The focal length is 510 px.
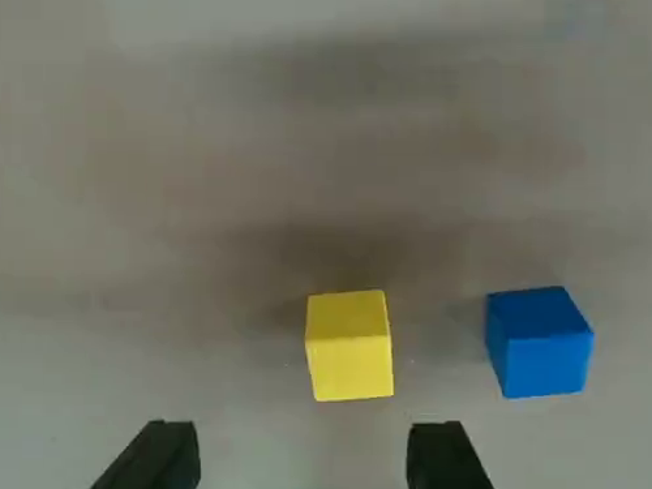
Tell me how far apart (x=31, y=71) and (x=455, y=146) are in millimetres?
225

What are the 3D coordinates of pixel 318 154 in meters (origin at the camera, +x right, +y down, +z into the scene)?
(-0.004, -0.050, 0.284)

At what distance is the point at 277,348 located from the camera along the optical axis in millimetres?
352

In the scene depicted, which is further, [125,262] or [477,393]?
[477,393]

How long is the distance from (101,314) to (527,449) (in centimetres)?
34.6

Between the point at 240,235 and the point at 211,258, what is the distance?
26 mm

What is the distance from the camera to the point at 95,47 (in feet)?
0.85

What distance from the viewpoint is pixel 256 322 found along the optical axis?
34.1 centimetres

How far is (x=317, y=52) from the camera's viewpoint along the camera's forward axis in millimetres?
258

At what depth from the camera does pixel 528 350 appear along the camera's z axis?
0.28 m

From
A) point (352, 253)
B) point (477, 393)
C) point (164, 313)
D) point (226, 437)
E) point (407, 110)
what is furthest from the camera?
point (226, 437)

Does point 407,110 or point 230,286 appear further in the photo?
point 230,286

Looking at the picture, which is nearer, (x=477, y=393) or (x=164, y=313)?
(x=164, y=313)

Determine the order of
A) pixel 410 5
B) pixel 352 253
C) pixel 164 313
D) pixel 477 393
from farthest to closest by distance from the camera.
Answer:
1. pixel 477 393
2. pixel 164 313
3. pixel 352 253
4. pixel 410 5

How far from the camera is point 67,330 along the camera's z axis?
34.7 centimetres

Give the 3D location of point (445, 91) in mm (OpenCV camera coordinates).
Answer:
(62, -79, 266)

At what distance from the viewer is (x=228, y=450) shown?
1.331ft

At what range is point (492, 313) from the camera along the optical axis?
0.32m

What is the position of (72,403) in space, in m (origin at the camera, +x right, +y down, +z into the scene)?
(-0.194, 0.122, 0.383)

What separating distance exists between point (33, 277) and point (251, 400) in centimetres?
17.1

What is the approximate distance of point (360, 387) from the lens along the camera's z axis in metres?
0.30

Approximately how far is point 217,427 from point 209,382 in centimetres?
4.9

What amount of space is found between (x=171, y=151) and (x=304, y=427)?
0.23m
